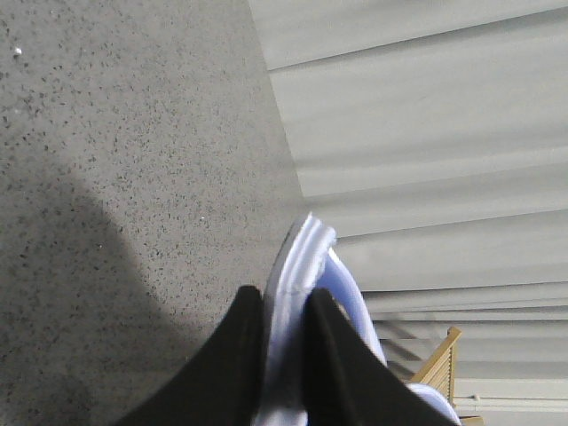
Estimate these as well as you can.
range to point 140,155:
28 cm
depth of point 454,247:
86 cm
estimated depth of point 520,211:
76 cm
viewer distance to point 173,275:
31 cm
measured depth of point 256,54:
55 cm
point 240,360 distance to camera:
8 cm
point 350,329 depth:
9 cm
